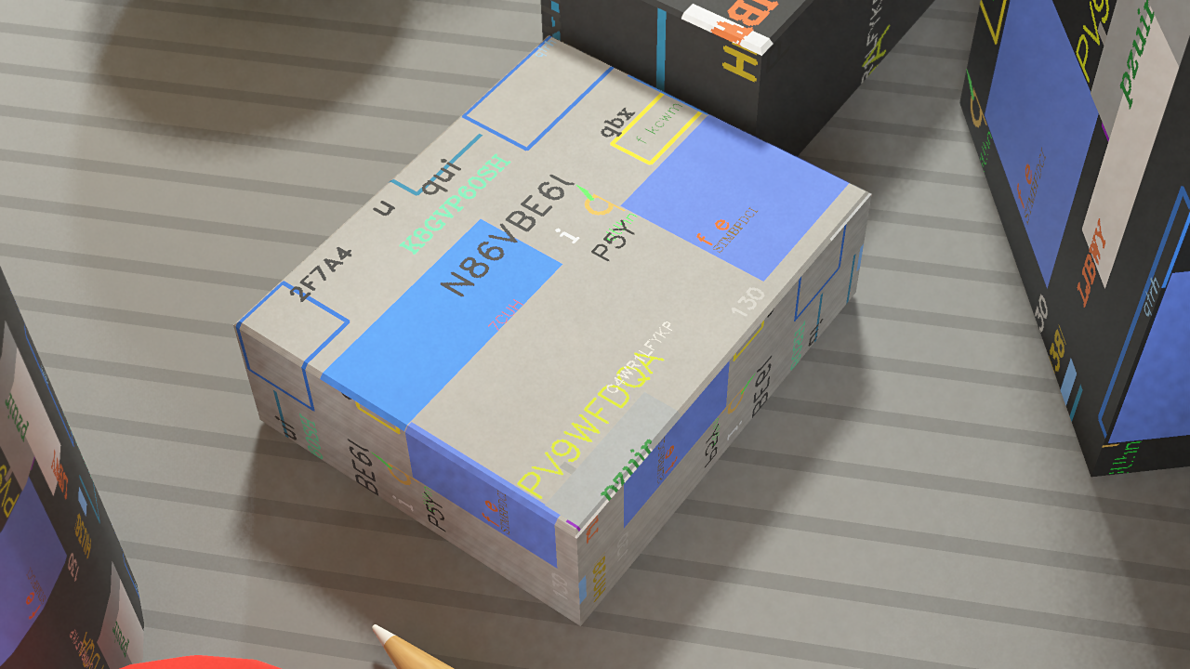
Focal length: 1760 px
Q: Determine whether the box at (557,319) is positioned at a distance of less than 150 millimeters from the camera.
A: No.
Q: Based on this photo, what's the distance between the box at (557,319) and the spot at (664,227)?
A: Roughly 26 millimeters.
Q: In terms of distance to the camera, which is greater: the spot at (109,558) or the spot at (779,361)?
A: The spot at (779,361).
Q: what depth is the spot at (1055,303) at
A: Roughly 303 millimeters.
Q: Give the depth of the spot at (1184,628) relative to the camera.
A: Roughly 277 millimeters.
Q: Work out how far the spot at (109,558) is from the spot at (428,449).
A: Roughly 49 millimeters.
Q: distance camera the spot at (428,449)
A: Roughly 268 millimeters.
